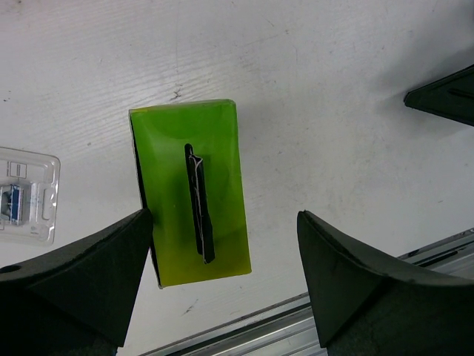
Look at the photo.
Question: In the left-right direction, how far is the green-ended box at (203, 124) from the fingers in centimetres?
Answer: 1.1 cm to the left

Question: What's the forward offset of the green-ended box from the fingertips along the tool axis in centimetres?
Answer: 3.1 cm

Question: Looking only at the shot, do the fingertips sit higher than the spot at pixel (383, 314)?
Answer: yes

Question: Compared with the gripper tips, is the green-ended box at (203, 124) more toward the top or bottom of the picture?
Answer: top

